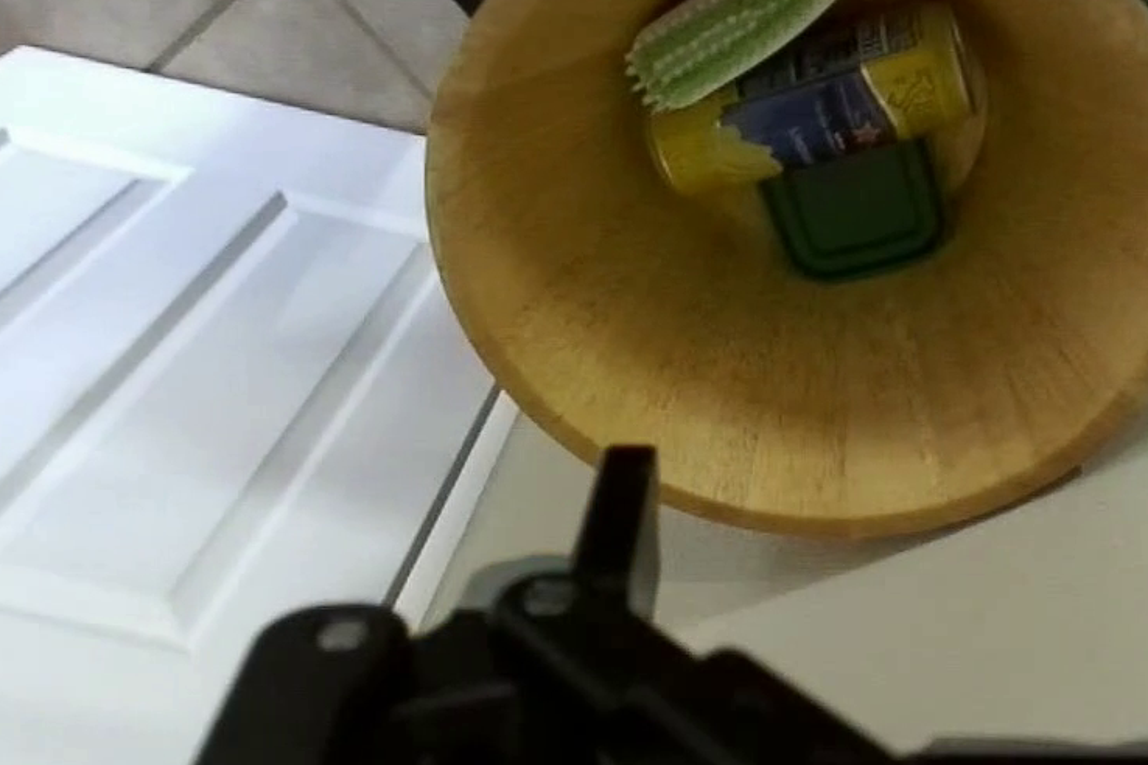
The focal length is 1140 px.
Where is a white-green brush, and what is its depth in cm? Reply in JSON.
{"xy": [731, 25], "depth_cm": 48.0}
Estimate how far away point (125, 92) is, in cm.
145.8
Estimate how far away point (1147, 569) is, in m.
0.46
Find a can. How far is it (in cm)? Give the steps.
Position in the image: (864, 87)
Edges: (649, 144), (965, 56)
Apparent size = sqrt((965 - 649)^2 + (144 - 56)^2) = 328 px
True size ≈ 14.7 cm
Distance = focal length * true size / apparent size = 1140 * 14.7 / 328 = 51.1 cm
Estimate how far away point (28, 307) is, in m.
1.12
